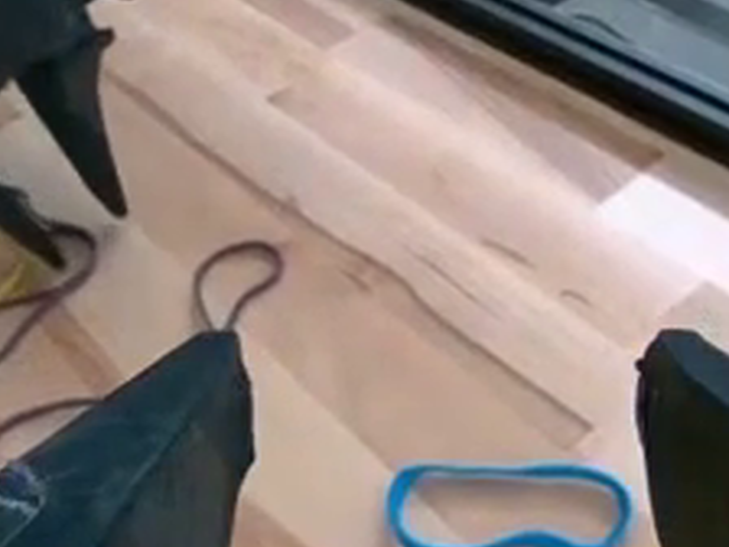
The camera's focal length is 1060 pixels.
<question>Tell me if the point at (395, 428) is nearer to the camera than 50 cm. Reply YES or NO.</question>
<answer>YES</answer>
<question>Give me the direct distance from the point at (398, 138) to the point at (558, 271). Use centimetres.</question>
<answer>Roughly 10.5 cm in a straight line.</answer>
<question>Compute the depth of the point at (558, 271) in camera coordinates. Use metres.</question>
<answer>Its depth is about 0.389 m.</answer>
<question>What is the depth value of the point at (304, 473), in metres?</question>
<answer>That's 0.344 m.</answer>
